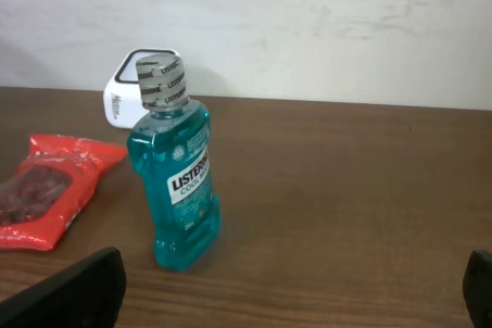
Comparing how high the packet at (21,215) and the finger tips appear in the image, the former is higher.
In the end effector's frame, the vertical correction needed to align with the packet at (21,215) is 5in down.
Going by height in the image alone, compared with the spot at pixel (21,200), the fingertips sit lower.
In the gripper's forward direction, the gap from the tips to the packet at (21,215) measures 7in.
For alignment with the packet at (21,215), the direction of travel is left.
